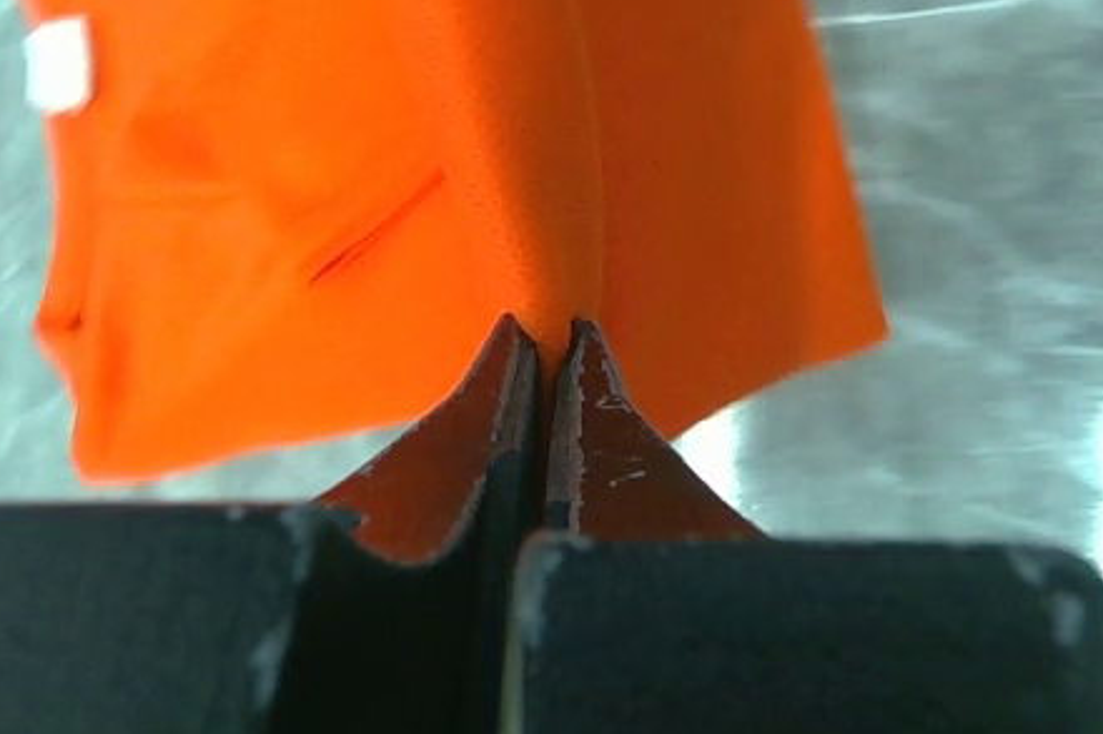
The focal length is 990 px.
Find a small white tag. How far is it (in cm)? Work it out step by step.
Location: (58, 46)
Endpoints: (58, 18), (58, 111)
Size in the image = 111 − 18 = 93 px
Real size ≈ 2.8 cm
Distance = focal length × real size / size in the image = 990 × 2.8 / 93 = 29.8 cm
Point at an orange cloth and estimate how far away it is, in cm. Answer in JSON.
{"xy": [369, 81], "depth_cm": 26.7}
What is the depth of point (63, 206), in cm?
30.0
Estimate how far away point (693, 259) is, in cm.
22.4
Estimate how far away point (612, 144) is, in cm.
22.7
